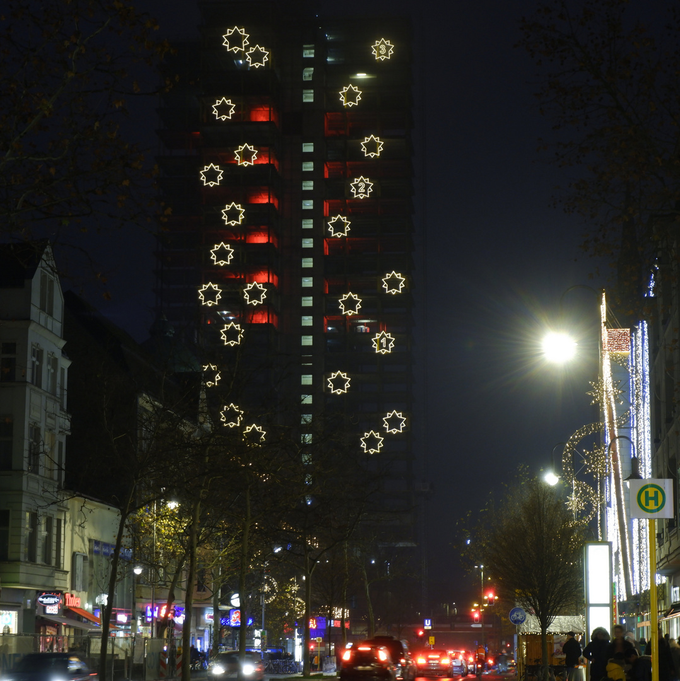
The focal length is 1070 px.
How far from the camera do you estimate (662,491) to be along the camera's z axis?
14.0 metres

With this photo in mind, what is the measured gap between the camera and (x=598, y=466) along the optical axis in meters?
51.0

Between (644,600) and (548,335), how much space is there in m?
32.0

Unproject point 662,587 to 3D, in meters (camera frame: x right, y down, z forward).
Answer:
(14.88, 11.41, 49.59)

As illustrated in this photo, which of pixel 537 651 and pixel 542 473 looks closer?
pixel 537 651

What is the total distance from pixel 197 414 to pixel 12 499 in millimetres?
12892

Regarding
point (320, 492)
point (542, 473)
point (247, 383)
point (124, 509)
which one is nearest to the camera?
point (124, 509)

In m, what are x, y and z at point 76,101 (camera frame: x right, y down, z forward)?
(-3.77, -3.41, 15.34)

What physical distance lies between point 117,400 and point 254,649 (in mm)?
21567

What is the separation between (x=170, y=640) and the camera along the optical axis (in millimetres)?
47312

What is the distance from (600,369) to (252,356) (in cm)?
3301

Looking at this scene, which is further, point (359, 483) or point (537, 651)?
point (359, 483)

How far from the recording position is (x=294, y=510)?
43.9 m

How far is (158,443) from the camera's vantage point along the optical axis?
33.4 metres

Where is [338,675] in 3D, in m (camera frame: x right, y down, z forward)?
(-0.06, 13.34, 42.72)

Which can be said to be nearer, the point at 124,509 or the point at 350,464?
the point at 124,509

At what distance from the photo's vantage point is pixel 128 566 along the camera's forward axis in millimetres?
55969

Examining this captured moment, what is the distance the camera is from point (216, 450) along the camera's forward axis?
35.6 meters

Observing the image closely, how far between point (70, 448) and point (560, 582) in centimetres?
2889

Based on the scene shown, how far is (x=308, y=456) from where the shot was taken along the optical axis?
173 feet

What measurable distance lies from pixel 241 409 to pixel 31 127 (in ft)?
78.0

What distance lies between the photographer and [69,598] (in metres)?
51.6

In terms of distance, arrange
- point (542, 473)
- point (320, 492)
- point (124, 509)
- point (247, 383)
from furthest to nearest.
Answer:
point (542, 473) > point (320, 492) > point (247, 383) > point (124, 509)
